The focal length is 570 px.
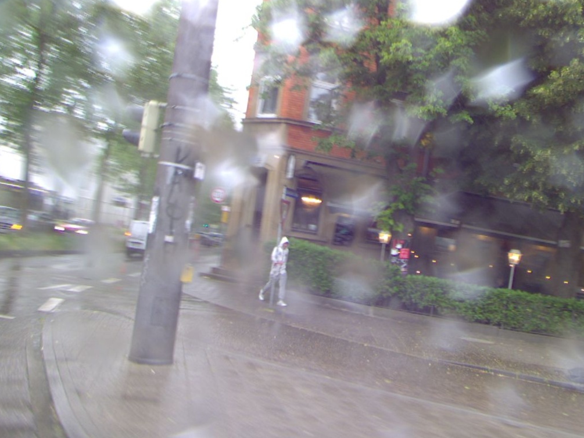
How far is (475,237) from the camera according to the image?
70.8ft

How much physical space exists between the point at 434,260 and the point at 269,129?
761cm

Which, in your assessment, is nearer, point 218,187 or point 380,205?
point 380,205

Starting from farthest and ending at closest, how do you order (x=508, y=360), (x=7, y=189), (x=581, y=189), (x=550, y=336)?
(x=7, y=189)
(x=550, y=336)
(x=581, y=189)
(x=508, y=360)

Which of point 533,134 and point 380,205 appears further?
point 380,205

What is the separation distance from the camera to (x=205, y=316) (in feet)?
38.8

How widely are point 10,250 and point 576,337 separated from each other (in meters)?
17.6

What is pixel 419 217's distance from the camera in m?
17.8

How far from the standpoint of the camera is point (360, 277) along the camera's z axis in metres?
15.8

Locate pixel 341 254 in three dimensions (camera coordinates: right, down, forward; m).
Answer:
(1.44, 0.98, 16.31)

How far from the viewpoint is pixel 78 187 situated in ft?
253

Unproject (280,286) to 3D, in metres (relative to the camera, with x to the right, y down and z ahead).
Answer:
(-0.31, 1.76, 15.53)

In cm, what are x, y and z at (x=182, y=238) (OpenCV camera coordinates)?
(-125, 22, 658)

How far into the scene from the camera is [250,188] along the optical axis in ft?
69.0

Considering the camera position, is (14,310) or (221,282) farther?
(221,282)

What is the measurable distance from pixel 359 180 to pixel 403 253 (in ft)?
15.6

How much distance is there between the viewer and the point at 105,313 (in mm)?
9576

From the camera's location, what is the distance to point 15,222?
27007 mm

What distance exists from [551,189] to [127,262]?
66.7 feet

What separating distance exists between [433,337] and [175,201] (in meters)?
8.69

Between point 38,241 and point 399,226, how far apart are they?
14.4 m

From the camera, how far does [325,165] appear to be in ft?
65.7

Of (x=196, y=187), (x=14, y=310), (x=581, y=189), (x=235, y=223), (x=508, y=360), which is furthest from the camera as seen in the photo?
(x=235, y=223)
